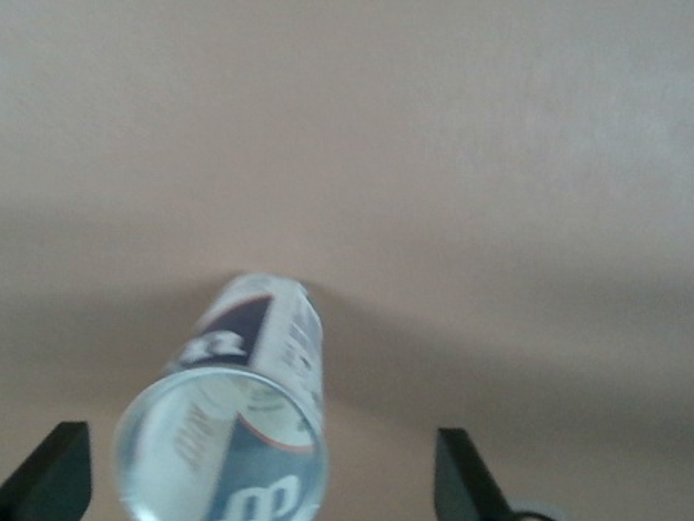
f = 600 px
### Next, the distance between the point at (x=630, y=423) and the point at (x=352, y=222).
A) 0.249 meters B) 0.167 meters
A) 0.249 meters

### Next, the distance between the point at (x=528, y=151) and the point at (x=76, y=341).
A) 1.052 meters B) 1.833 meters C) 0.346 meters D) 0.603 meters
C) 0.346 meters

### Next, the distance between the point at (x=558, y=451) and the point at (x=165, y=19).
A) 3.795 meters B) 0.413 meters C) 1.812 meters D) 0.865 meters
B) 0.413 meters

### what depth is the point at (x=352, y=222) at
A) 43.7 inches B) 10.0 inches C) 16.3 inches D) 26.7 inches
C) 16.3 inches

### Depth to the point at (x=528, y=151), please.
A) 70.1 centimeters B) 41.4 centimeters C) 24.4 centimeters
B) 41.4 centimeters

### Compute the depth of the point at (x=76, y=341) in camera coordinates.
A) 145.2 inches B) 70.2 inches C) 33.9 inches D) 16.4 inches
D) 16.4 inches

